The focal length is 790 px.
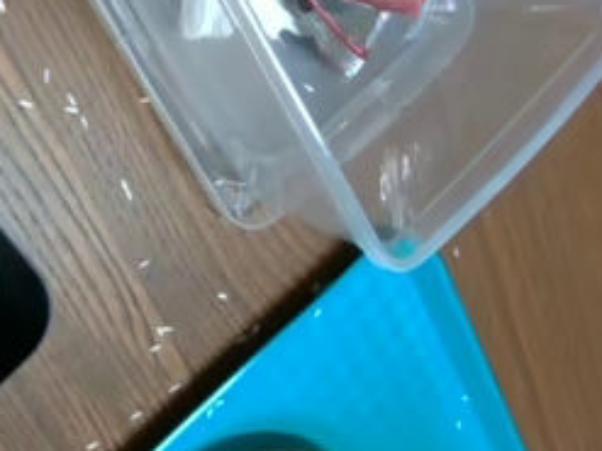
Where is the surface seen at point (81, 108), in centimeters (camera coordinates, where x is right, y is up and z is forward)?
(-9.6, 5.1, 33.8)

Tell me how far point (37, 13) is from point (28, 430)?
189 millimetres

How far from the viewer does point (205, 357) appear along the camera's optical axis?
40.9 centimetres

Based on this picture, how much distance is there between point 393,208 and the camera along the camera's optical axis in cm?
37.6

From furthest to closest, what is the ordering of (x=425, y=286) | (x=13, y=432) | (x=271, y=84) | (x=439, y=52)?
(x=425, y=286), (x=439, y=52), (x=13, y=432), (x=271, y=84)

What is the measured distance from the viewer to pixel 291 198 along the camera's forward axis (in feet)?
1.32

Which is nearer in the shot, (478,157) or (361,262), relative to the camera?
(478,157)

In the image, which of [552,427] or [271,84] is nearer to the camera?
[271,84]

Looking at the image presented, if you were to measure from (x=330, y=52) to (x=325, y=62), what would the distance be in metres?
0.01

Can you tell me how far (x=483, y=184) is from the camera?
1.153 ft

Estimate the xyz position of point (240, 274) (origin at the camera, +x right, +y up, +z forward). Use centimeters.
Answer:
(-3.3, -2.5, 41.2)

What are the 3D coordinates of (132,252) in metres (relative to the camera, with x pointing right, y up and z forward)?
(-0.080, -0.013, 0.369)

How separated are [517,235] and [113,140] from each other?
0.982 feet

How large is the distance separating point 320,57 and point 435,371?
0.22 metres

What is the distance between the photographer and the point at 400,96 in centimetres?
44.7

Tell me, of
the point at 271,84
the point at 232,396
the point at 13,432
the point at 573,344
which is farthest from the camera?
the point at 573,344

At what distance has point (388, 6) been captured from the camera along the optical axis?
0.38 m

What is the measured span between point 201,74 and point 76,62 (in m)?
0.06

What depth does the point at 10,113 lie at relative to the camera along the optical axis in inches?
12.54

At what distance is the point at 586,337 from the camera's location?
62.5 centimetres

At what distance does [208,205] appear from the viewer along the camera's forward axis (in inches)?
15.38

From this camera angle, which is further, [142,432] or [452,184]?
[142,432]

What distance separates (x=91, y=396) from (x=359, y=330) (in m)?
0.17
